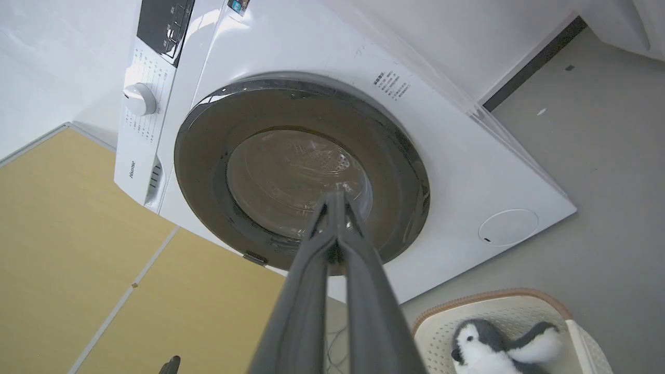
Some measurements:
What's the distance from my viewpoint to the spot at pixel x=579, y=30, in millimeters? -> It's 680 mm away.
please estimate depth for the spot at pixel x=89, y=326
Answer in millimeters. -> Somewhere near 818 mm.
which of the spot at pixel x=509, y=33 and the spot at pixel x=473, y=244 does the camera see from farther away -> The spot at pixel x=509, y=33 is further.
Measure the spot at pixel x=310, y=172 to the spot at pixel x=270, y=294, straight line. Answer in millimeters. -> About 901 mm apart.
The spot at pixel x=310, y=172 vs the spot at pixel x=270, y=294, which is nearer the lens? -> The closer one is the spot at pixel x=310, y=172.
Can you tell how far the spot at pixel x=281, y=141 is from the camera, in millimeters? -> Maybe 486 mm.
